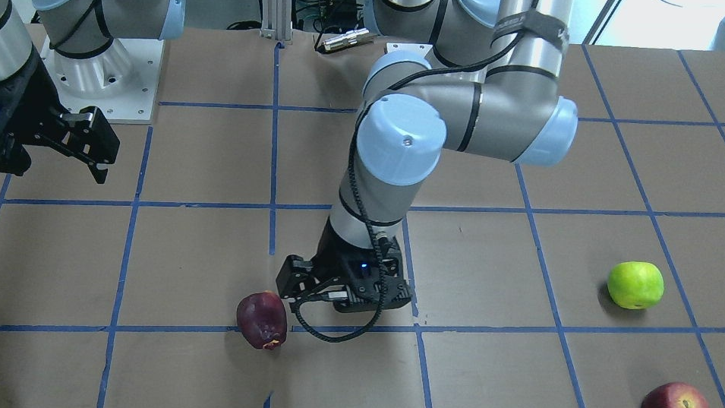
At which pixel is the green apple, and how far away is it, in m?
(635, 286), 0.846 m
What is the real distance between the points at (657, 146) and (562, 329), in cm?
50.5
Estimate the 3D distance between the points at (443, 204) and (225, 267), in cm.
41.9
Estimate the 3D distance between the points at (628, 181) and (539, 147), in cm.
62.5
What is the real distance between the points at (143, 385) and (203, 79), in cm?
65.3
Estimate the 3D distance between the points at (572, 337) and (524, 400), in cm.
14.3
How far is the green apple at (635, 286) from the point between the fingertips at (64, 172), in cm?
84.6
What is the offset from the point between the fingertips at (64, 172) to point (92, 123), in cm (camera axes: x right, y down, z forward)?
7.1, -3.4, -9.1
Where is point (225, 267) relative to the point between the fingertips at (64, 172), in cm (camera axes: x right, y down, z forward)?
13.2, 11.6, 30.8
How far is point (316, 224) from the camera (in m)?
0.952
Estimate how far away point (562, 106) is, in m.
0.546
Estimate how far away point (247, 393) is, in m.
0.801
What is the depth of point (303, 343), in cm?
83.7
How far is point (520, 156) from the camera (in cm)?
56.2
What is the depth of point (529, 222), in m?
0.981
